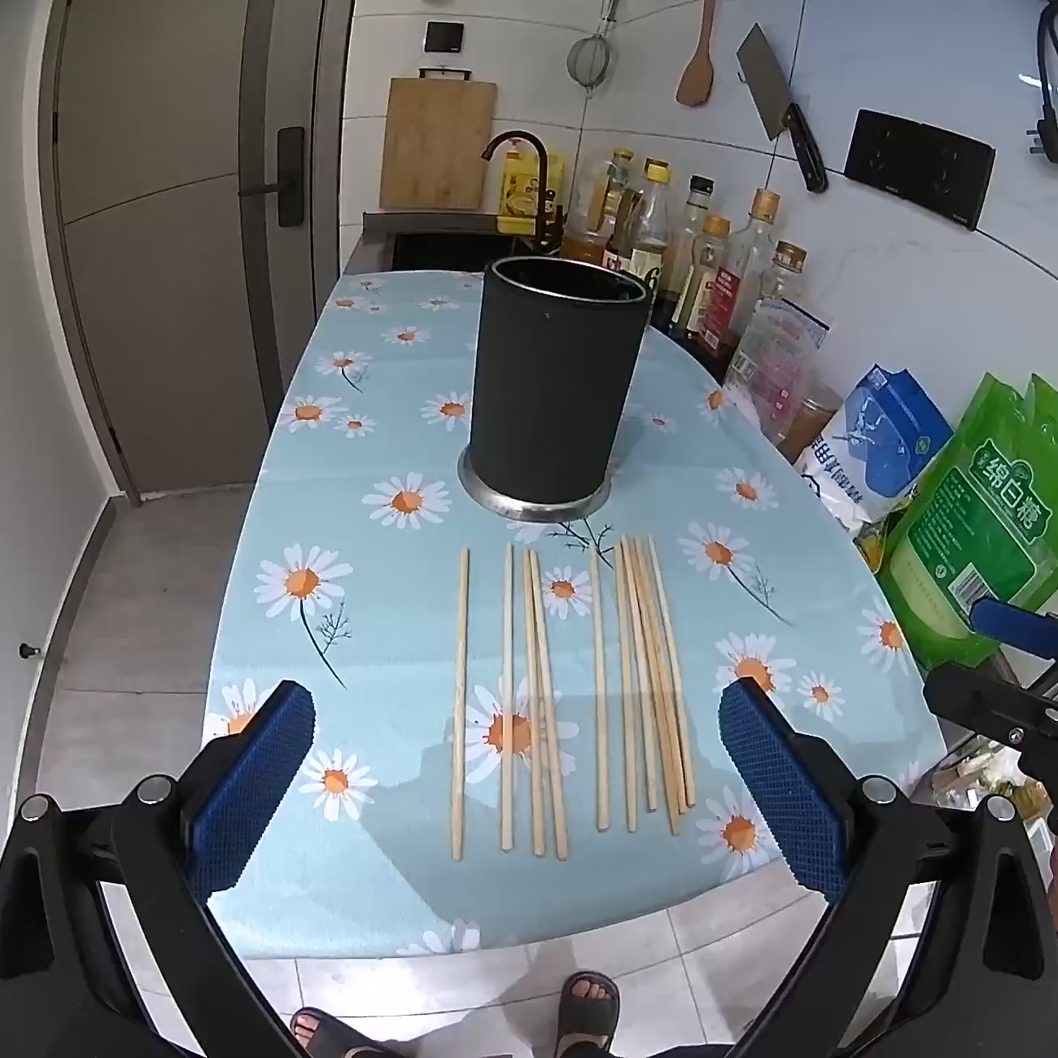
Along the camera's axes, how far is it from the wooden chopstick seen at (671,640) to the black tap seen at (517,133) in each of left/right, up/down and forward/back? (in cm) Count left and up and forward as positive. Format: JSON Answer: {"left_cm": 10.3, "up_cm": 95.7, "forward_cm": 53.0}
If the gripper fingers can only open to 18 centimetres, is the black cylindrical utensil holder seen at (561,328) narrow enough to fit between them? Format: JSON Answer: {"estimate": true}
Going from the black cylindrical utensil holder seen at (561,328) to the wooden chopstick seen at (671,640), what are the camera-frame left/right, up/down and forward/back distances? (in cm) Use signs: + is left and up and forward. Format: JSON Answer: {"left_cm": -7.0, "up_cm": -18.1, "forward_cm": 3.4}
